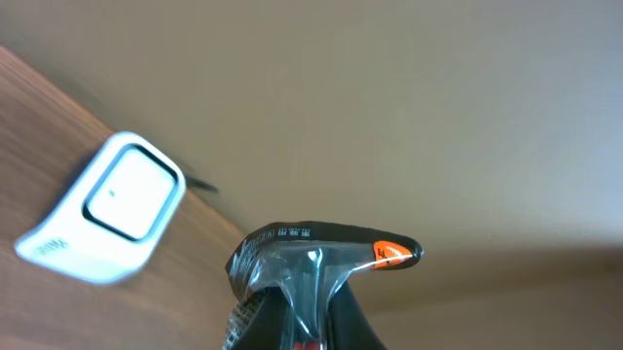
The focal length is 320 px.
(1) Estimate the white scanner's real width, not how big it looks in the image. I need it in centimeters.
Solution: About 9 cm.
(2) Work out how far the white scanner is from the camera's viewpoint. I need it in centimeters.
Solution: About 27 cm.
